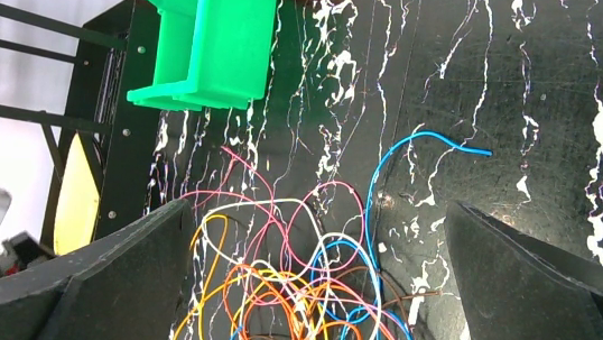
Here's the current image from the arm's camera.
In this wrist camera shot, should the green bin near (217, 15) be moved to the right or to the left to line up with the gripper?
right
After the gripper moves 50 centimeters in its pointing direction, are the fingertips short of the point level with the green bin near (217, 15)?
no
